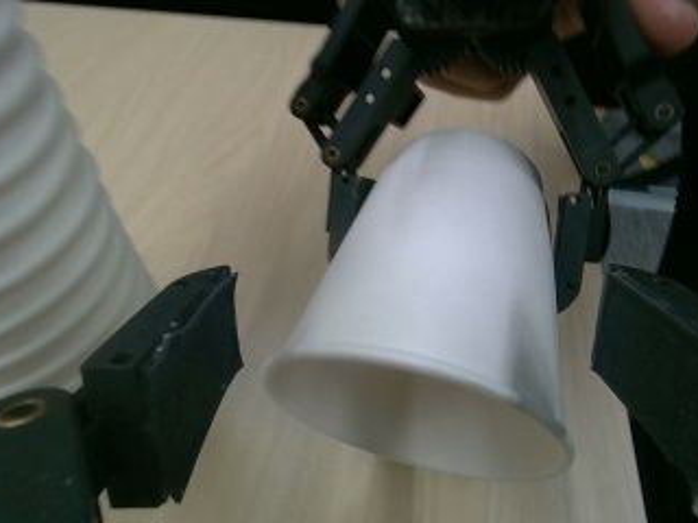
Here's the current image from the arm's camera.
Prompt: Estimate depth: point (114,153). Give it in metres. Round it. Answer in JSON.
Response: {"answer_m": 0.35}

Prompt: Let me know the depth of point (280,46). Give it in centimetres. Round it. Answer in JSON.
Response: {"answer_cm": 46}

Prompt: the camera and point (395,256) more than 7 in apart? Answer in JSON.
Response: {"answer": false}

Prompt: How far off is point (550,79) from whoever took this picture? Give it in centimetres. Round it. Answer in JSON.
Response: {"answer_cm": 14}

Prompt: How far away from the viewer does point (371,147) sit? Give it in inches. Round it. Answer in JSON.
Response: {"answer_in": 7}

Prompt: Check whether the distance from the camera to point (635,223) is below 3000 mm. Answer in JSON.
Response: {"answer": true}

